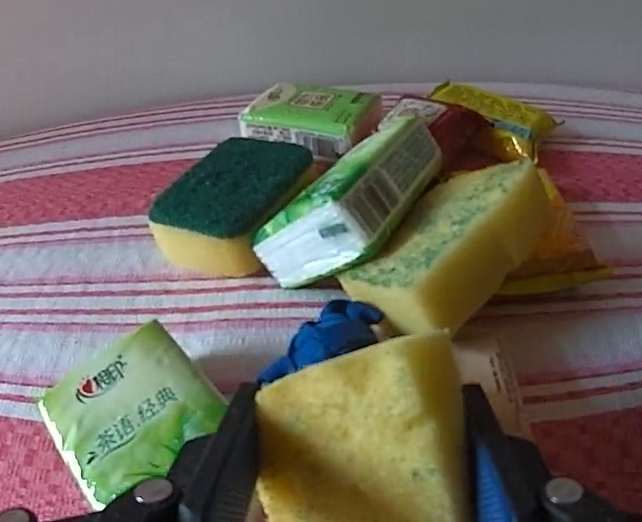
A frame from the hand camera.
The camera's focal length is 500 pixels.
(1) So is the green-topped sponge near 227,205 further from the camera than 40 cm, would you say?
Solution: No
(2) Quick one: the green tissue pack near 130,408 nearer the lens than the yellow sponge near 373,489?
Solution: No
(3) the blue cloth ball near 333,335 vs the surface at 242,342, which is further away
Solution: The surface at 242,342
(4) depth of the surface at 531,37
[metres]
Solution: About 0.325 m
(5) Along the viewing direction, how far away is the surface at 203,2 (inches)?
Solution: About 12.0 in
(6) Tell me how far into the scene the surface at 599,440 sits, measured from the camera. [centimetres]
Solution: About 14.2 cm
